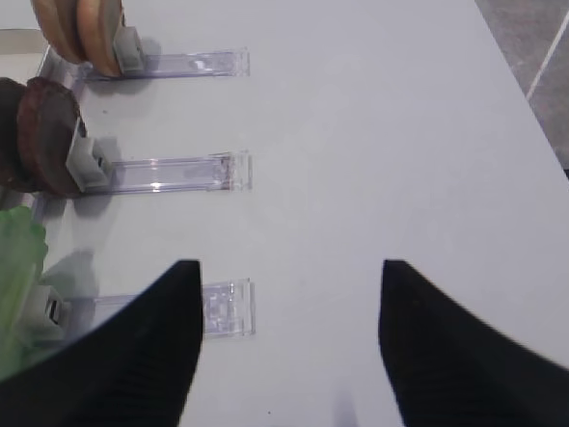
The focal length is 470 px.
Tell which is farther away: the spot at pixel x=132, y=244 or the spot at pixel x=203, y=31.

the spot at pixel x=203, y=31

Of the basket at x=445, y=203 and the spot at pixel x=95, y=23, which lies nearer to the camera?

I can't spot any basket.

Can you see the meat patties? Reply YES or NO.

YES

